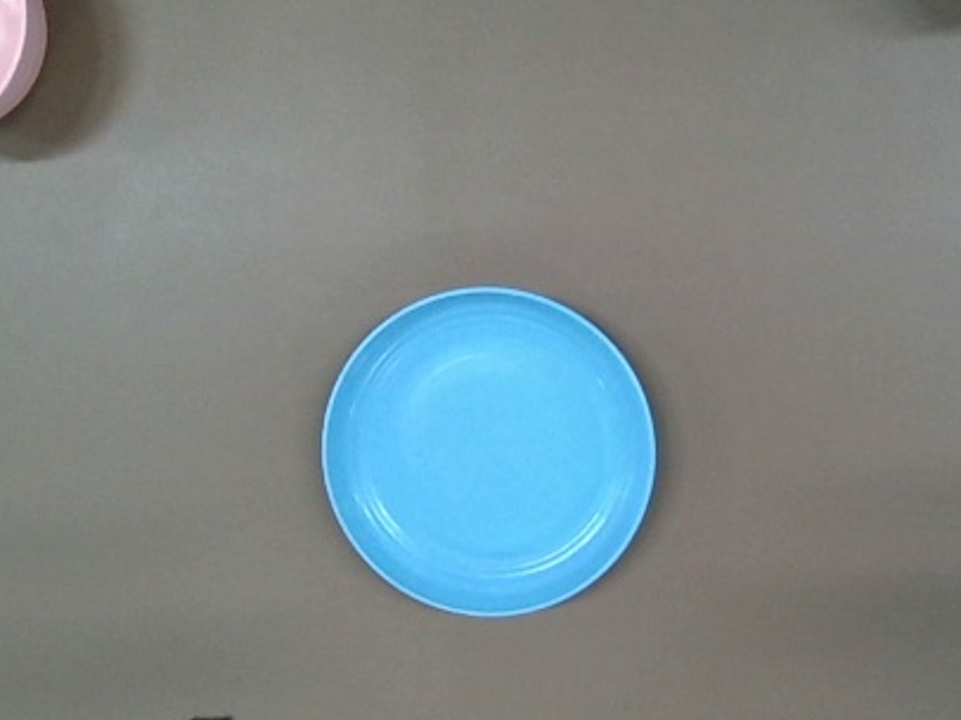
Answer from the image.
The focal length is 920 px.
Give me the width of the blue plate, please. 20.1 centimeters
How far does the blue plate lie from the point of view of this shot? 56.4 centimeters
